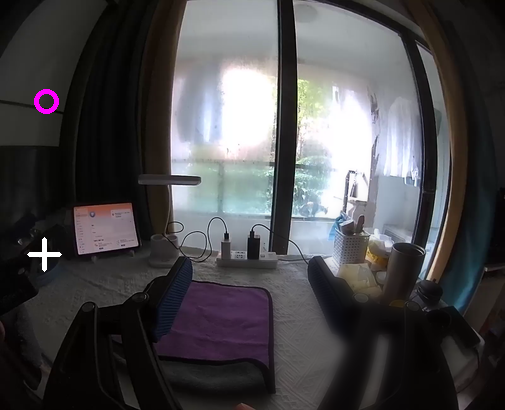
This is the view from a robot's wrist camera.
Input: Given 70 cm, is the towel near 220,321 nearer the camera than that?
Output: yes
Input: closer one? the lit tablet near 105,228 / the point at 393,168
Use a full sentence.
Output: Of the lit tablet near 105,228 and the point at 393,168, the one in front from the camera's view is the lit tablet near 105,228.
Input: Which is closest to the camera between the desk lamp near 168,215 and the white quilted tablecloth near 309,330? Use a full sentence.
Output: Of the desk lamp near 168,215 and the white quilted tablecloth near 309,330, the one in front from the camera's view is the white quilted tablecloth.
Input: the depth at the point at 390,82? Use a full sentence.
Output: Seen from the camera, the point at 390,82 lies at a depth of 66.1 cm.
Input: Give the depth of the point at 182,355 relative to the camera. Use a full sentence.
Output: From the lens, the point at 182,355 is about 23.0 cm away.
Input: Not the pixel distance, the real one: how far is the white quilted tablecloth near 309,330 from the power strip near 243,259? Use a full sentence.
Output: The 3D distance between the white quilted tablecloth near 309,330 and the power strip near 243,259 comes to 31.6 cm.
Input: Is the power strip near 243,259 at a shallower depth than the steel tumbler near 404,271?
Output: no
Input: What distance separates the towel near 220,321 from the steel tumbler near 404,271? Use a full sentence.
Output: A straight line from the towel near 220,321 to the steel tumbler near 404,271 would be 38.9 cm long.
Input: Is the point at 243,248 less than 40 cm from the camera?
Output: no
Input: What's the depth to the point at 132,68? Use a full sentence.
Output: The distance between the lens and the point at 132,68 is 45.8 cm.
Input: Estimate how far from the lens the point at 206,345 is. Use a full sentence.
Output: The distance from the camera to the point at 206,345 is 26.4 cm.
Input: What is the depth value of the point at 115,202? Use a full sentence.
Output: Along the camera's viewing axis, the point at 115,202 is 56.3 cm out.
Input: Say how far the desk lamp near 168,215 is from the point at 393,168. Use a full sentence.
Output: A straight line from the desk lamp near 168,215 to the point at 393,168 would be 100.6 cm long.
